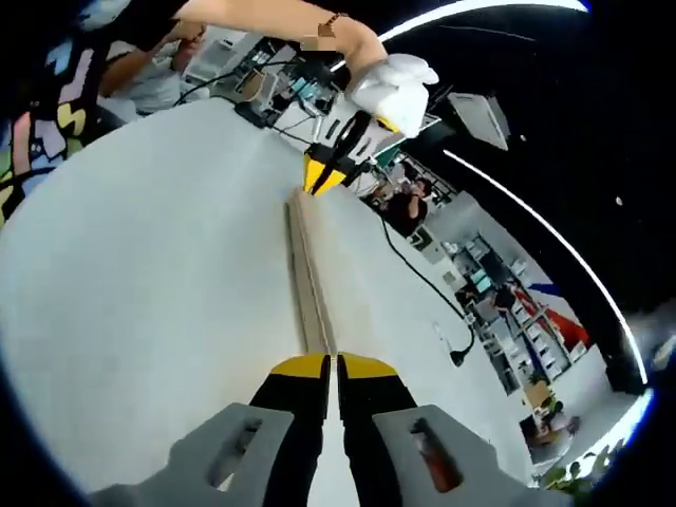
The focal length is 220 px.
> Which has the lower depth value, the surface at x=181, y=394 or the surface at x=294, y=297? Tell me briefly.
The surface at x=181, y=394 is the nearer one.
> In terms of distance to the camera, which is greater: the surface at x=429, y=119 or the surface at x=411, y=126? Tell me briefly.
The surface at x=429, y=119 is further away.
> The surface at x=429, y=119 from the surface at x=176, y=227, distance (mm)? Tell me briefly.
Around 678 millimeters.
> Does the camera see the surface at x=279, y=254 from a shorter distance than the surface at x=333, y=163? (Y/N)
Y
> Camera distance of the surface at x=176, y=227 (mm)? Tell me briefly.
That's 131 millimeters.
